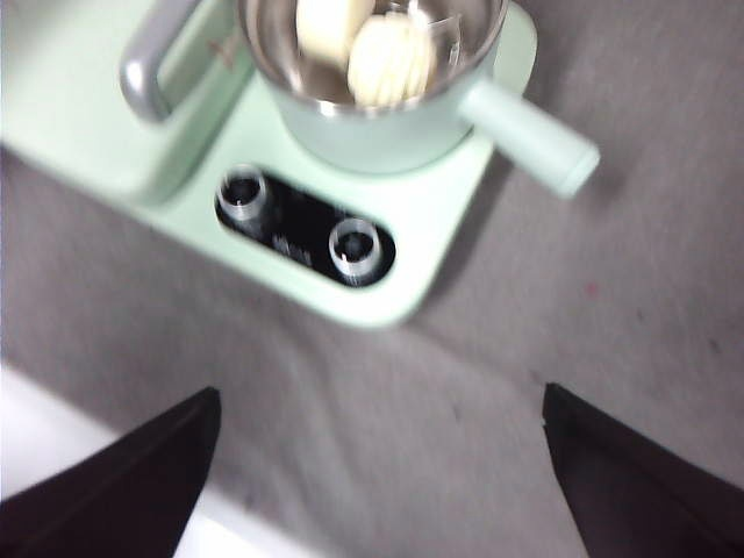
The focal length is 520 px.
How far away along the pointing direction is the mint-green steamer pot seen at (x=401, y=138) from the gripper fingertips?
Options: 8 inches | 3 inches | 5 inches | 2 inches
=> 8 inches
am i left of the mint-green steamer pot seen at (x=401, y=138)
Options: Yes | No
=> Yes
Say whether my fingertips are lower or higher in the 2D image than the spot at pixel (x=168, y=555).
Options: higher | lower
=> higher
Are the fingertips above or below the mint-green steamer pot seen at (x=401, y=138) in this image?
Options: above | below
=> below
